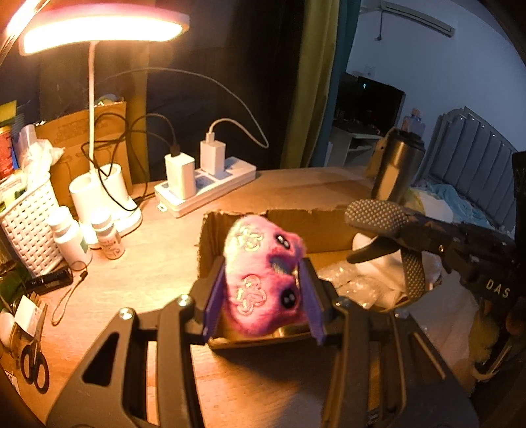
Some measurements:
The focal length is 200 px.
Would a line sliding down from the top of the photo reach the power strip before the fluffy pink plush toy? yes
Scanning this photo from bottom to top, which of the power strip or the fluffy pink plush toy do you reach last? the power strip
